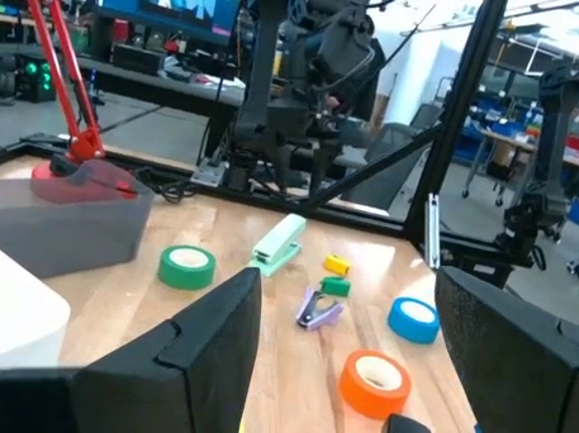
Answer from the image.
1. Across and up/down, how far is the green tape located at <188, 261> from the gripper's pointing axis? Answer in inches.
5.8 inches to the left; 6.3 inches down
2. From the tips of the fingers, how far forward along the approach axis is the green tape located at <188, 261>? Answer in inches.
12.7 inches
